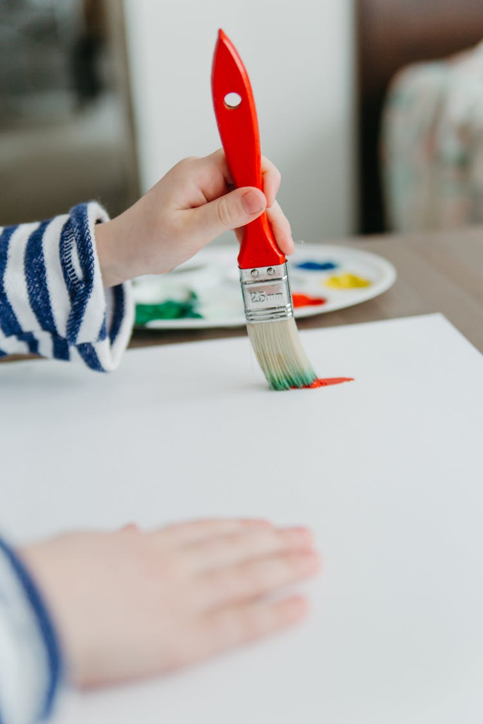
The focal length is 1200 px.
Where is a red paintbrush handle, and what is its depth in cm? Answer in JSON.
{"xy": [242, 147], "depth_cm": 59.8}
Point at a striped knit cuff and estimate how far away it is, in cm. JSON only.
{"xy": [89, 295], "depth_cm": 65.7}
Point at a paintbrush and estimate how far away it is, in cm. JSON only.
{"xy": [257, 232], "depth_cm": 61.0}
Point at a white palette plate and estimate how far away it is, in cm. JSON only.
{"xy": [227, 291], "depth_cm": 81.7}
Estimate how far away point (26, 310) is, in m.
0.67
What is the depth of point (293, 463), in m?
0.57
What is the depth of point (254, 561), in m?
0.49
